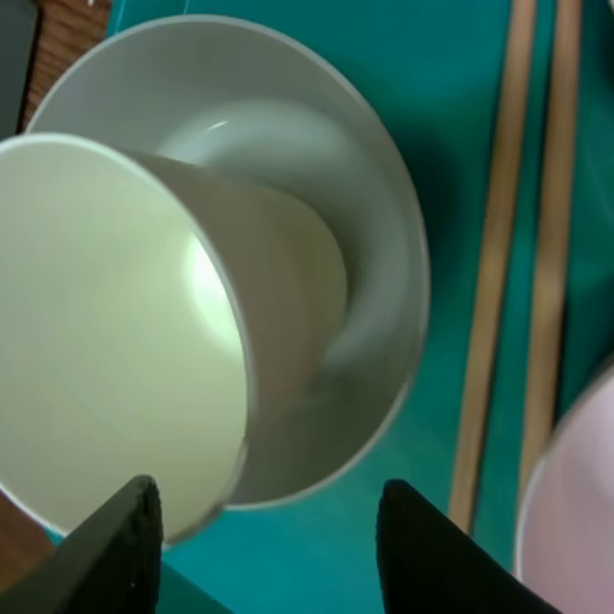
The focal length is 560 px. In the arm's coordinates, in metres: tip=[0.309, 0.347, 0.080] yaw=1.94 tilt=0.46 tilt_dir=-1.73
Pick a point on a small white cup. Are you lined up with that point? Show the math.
Small white cup: at (137, 278)
Where the gripper would land: (343, 408)
Offset right in the picture ≈ -0.055 m
Offset up in the picture ≈ 0.031 m
Picture right, in the arm's axes = (cos(yaw), sin(yaw)) = (cos(1.94), sin(1.94)) = (-0.361, 0.933)
Picture up, in the arm's axes = (-sin(yaw), cos(yaw)) = (-0.933, -0.361)
Move = offset right · picture right + offset up · picture up = -0.055 · (-0.361, 0.933) + 0.031 · (-0.933, -0.361) = (-0.009, -0.063) m
Target = tip + move = (0.309, 0.347) + (-0.009, -0.063) = (0.300, 0.284) m
Distance to move = √((-0.009)² + (-0.063)²) = 0.064 m
Lined up (within 0.02 m)? 0.064 ≥ 0.02, so no
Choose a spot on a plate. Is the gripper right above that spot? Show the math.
Plate: at (200, 91)
Where the gripper would land: (343, 408)
Offset right in the picture ≈ -0.048 m
Offset up in the picture ≈ 0.080 m
Picture right, in the arm's axes = (cos(yaw), sin(yaw)) = (cos(1.94), sin(1.94)) = (-0.361, 0.933)
Picture up, in the arm's axes = (-sin(yaw), cos(yaw)) = (-0.933, -0.361)
Move = offset right · picture right + offset up · picture up = -0.048 · (-0.361, 0.933) + 0.080 · (-0.933, -0.361) = (-0.057, -0.074) m
Target = tip + move = (0.309, 0.347) + (-0.057, -0.074) = (0.252, 0.273) m
Distance to move = √((-0.057)² + (-0.074)²) = 0.093 m
Lined up (within 0.02 m)? 0.093 ≥ 0.02, so no
